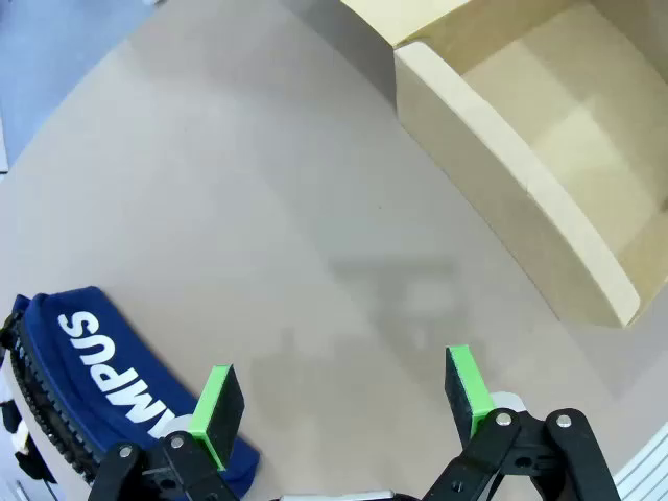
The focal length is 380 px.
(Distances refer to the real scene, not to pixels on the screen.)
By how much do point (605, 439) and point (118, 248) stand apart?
0.416 metres

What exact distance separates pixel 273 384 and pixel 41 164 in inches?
13.43

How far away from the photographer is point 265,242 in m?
0.260

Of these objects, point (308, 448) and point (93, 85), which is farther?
point (93, 85)

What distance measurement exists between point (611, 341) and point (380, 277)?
0.177 metres

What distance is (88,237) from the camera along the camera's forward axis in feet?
0.941

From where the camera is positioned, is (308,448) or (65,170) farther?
(65,170)

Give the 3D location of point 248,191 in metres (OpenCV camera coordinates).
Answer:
(-0.063, -0.047, 0.266)

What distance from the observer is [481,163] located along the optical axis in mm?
182

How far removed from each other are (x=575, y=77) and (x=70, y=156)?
466 mm

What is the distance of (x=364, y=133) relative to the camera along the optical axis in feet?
0.845

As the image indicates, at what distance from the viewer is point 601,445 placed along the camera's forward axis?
0.206 meters

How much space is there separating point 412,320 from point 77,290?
0.850ft

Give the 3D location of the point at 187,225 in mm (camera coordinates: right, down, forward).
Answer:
(-113, -23, 271)

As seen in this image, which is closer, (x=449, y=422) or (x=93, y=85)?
(x=449, y=422)

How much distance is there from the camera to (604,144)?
22.8 cm

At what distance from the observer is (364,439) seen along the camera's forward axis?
0.770 ft

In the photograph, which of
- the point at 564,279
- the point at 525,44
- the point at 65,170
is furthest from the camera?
the point at 65,170

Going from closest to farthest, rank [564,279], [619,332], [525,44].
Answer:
1. [564,279]
2. [619,332]
3. [525,44]

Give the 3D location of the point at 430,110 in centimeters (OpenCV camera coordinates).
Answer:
(5.1, -7.9, 19.0)

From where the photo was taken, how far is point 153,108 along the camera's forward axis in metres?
0.290

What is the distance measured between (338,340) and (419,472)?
110mm

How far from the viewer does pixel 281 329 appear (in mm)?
252
